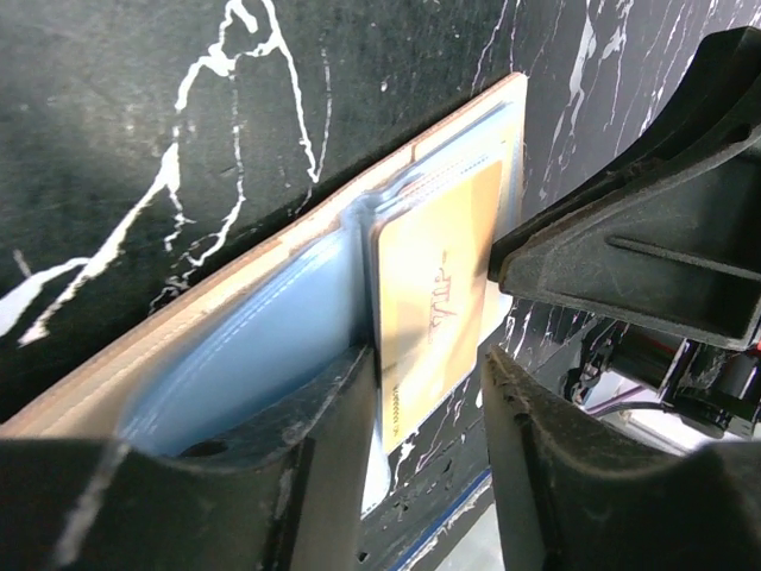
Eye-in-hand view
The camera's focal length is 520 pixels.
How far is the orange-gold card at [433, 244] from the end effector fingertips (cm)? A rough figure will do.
3 cm

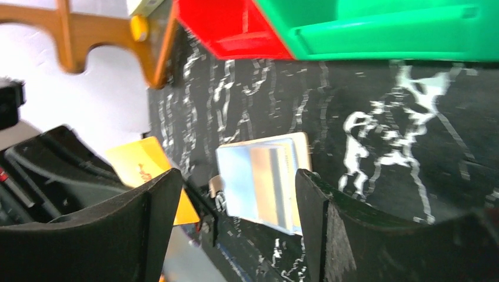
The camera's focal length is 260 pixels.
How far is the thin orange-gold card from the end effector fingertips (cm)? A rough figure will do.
10 cm

